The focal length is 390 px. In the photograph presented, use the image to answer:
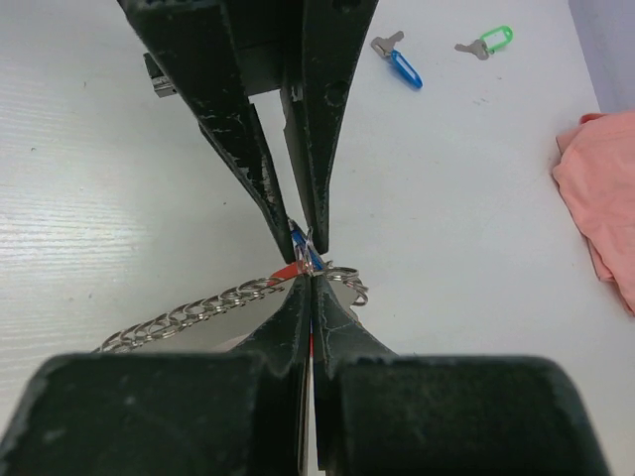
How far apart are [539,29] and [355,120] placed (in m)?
0.378

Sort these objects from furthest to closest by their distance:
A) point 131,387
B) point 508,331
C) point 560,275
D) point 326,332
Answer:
point 560,275 → point 508,331 → point 326,332 → point 131,387

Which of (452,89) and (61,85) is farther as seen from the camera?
(452,89)

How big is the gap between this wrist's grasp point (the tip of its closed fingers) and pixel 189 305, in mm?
128

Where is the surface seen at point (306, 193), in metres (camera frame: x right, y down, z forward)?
(-0.004, -0.018, 0.153)

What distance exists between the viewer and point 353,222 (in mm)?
325

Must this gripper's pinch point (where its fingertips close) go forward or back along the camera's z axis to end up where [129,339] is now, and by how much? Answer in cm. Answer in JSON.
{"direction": "forward", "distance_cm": 8.4}

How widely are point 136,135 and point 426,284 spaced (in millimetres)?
258

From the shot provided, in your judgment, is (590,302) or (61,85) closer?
(61,85)

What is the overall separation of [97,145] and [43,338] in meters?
0.126

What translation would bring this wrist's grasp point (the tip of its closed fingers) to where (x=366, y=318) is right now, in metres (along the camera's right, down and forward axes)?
(0.041, 0.046, 0.157)

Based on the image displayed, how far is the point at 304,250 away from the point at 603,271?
1.418 feet

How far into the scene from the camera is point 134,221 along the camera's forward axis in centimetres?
25.4

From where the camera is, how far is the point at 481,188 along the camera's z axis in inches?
15.80

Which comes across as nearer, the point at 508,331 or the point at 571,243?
the point at 508,331

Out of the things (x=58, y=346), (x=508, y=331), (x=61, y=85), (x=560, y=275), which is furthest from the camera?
(x=560, y=275)

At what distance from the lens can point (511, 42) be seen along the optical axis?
49.8 centimetres

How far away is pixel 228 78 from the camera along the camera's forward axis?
106 millimetres

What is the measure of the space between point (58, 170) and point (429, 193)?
0.298 meters

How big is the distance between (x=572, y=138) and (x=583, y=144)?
22 mm

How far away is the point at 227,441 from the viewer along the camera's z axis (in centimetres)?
3.0

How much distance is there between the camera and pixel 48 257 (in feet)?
0.752

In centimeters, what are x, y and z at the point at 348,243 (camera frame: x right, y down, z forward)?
(2.6, 0.3, 31.8)

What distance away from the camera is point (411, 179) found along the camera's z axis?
36.4 cm

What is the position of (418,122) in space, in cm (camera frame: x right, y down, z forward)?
(10.1, -11.7, 38.8)

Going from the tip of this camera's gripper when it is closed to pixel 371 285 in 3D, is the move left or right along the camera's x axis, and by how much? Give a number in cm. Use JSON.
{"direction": "right", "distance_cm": 4.6}

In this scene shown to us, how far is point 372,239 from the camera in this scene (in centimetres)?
32.8
